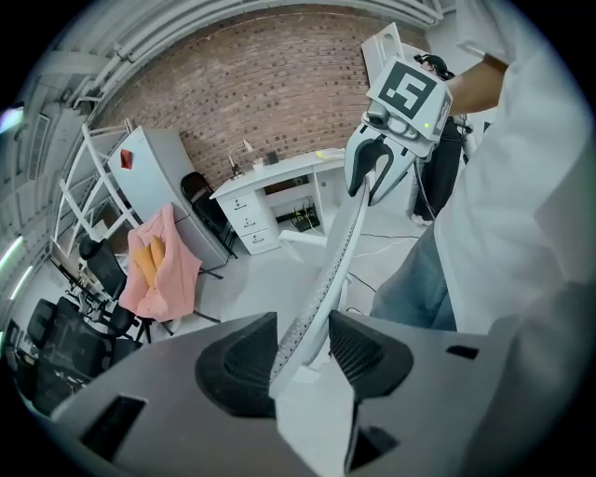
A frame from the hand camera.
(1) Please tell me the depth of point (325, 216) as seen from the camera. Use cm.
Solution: 152.9
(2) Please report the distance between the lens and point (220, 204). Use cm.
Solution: 108.0
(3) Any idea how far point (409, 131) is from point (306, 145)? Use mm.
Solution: 1567
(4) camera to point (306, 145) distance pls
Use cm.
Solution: 138.5
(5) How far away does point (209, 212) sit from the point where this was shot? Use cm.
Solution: 123.1
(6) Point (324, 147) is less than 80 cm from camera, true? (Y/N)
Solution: N
